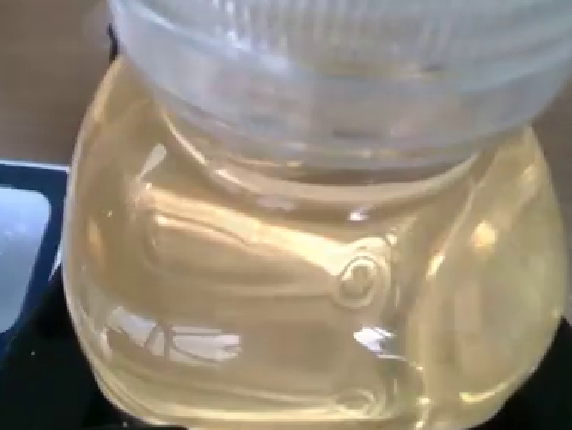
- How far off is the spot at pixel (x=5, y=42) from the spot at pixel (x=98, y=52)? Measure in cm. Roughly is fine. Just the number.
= 10
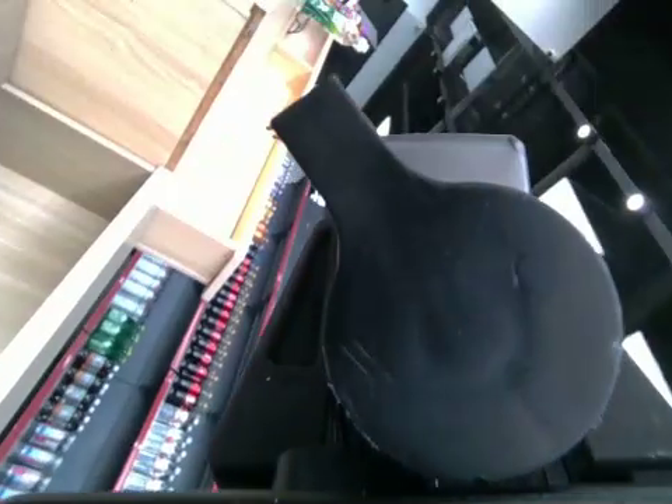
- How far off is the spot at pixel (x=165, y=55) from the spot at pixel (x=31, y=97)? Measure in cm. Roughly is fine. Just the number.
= 23
